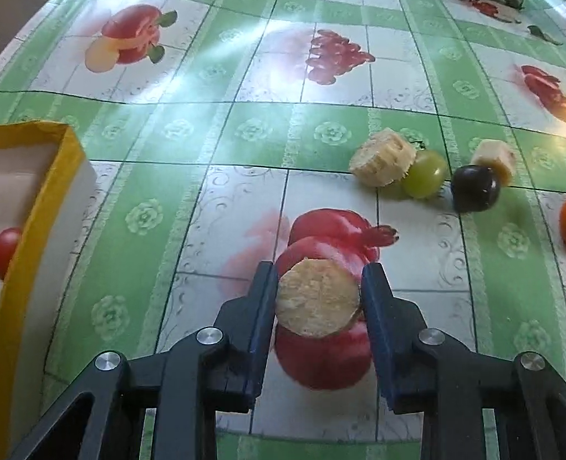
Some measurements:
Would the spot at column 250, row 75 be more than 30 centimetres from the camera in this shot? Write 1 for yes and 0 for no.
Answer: 0
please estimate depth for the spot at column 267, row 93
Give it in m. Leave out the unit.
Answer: 0.227
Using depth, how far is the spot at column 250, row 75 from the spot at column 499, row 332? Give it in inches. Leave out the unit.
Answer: 9.3
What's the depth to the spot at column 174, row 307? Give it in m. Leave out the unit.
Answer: 0.151
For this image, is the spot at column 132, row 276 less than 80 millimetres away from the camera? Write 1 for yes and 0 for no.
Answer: 0
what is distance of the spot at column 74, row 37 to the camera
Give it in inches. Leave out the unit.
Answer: 9.7
